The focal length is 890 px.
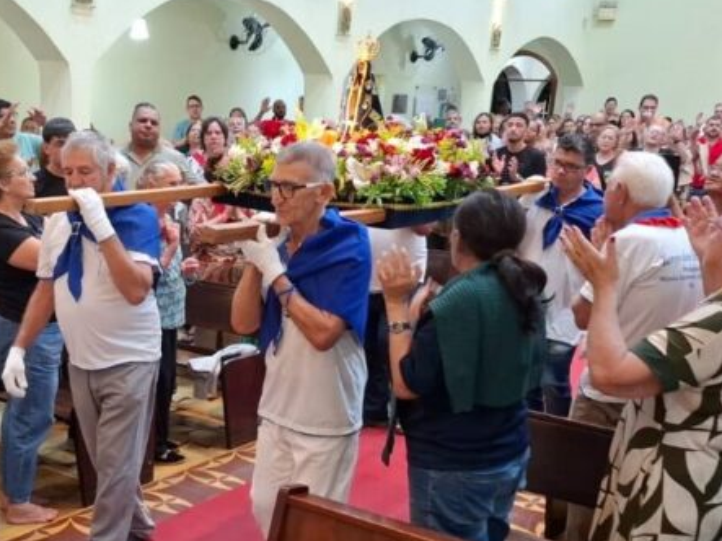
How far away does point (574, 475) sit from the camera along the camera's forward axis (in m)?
2.78

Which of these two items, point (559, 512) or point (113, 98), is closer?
point (559, 512)

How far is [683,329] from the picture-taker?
1.92 metres

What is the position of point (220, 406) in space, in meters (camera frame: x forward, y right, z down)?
(5.25, -0.82, 0.80)

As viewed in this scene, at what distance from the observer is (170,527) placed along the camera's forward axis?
3.68 metres

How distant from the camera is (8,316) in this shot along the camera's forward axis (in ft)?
11.9

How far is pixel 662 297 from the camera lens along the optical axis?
266 centimetres

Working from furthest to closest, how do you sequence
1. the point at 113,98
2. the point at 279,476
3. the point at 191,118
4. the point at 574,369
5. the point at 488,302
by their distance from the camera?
the point at 113,98, the point at 191,118, the point at 574,369, the point at 279,476, the point at 488,302

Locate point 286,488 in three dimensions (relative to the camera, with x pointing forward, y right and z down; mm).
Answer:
(2132, -178, 520)

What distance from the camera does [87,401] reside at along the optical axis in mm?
3097

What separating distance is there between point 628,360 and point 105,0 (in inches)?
319

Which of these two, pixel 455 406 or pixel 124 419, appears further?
pixel 124 419

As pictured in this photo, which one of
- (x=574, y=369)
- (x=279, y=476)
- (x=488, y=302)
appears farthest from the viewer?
(x=574, y=369)

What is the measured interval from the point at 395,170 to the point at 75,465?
2.38 metres

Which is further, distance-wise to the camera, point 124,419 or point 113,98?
point 113,98

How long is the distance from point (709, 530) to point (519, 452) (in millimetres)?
560

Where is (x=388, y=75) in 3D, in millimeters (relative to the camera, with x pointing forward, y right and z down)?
(16553, 520, -3615)

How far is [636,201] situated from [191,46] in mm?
12134

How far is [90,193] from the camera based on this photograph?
2688mm

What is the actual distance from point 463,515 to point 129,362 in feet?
4.29

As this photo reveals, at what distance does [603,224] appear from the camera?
2982mm

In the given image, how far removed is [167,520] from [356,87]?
78.9 inches

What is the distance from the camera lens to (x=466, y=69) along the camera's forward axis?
14.4m
